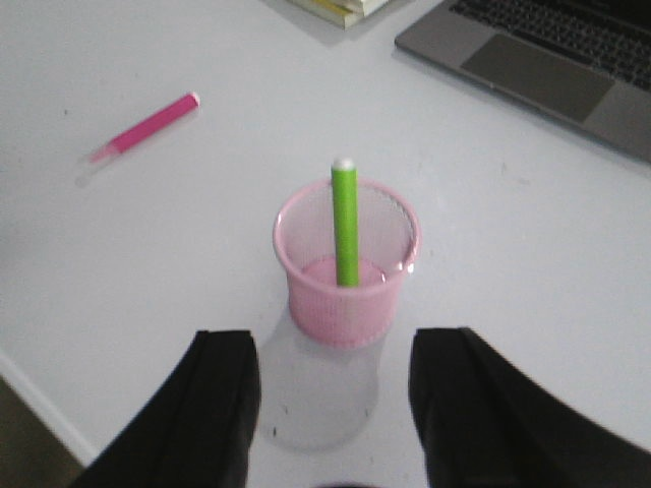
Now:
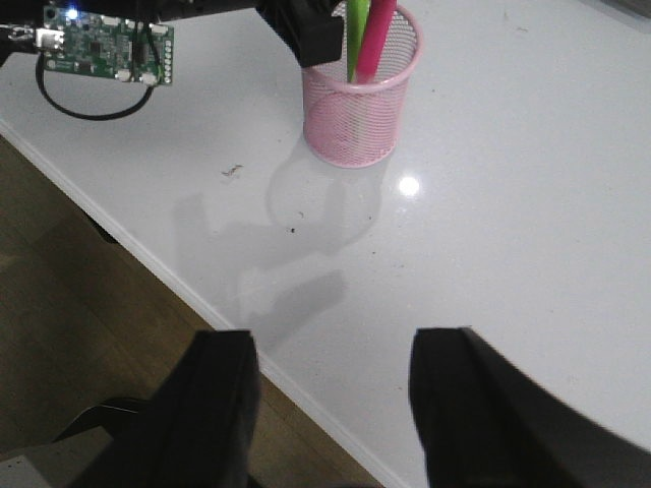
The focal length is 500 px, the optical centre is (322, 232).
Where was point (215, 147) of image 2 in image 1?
[189, 322]
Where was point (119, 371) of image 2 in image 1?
out of view
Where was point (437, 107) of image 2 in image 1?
[437, 269]
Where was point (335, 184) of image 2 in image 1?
[324, 367]
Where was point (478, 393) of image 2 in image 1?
on the gripper
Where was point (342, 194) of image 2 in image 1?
[333, 381]
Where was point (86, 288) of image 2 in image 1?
hidden
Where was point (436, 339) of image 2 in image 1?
on the gripper
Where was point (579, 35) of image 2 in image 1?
[583, 184]
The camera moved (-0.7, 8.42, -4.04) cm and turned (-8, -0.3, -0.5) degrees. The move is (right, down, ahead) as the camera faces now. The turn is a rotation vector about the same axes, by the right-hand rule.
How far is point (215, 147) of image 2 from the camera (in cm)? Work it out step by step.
In image 1: (189, 322)
Lens distortion: small
Corrected for the turn = (189, 322) rotated by (8, 0.3, 0.5) degrees = (193, 250)
Parallax in y = 250 - 147 = 103 px
Pixels from centre = 250 - 232 = 18 px
Depth = (focal length × move down - pixels from centre × move ahead) / parallax = (500 × 8.42 - 18 × (-4.04)) / 103 = (4210 - (-72.72)) / 103 = 4282.72 / 103 = 41.6 cm
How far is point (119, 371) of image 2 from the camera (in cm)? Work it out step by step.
In image 1: out of view, so can't triangulate
Estimated depth ≈ 111.3 cm
